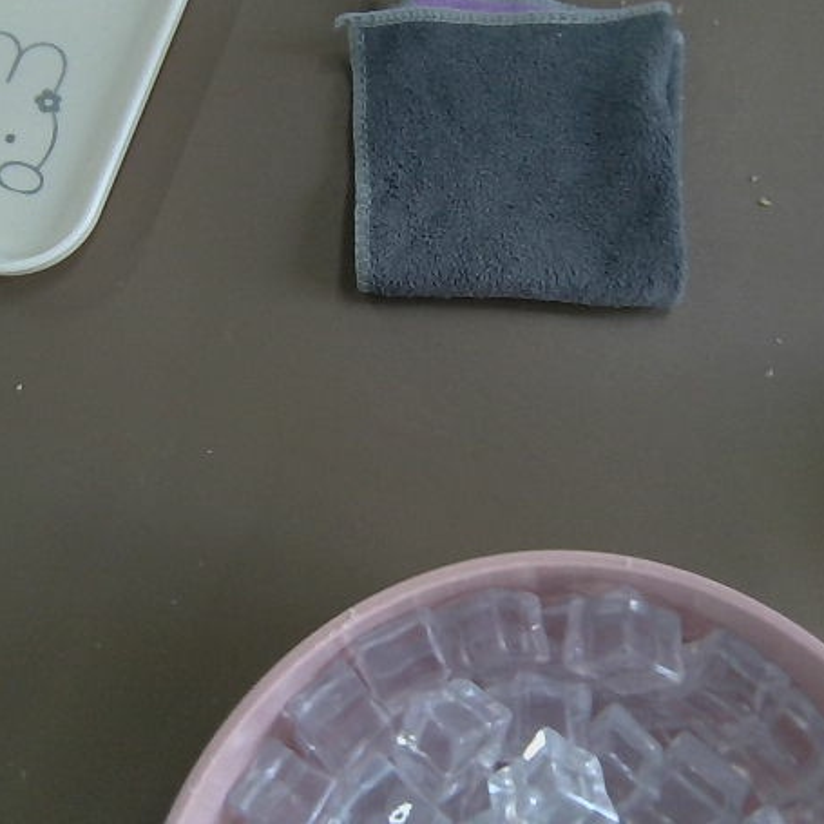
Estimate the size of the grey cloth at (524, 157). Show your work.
Real size ≈ 12.1 cm
Edge pixels: (356, 160), (678, 155)
Size in the image = √((678 − 356)² + (160 − 155)²) = 322 px
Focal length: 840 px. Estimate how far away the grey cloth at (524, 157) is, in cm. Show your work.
Depth = focal length × real size / size in the image = 840 × 12.1 / 322 = 31.6 cm
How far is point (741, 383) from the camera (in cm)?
31.3
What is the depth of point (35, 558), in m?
0.30
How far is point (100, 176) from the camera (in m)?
0.32
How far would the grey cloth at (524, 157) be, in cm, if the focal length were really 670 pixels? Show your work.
Depth = focal length × real size / size in the image = 670 × 12.1 / 322 = 25.2 cm
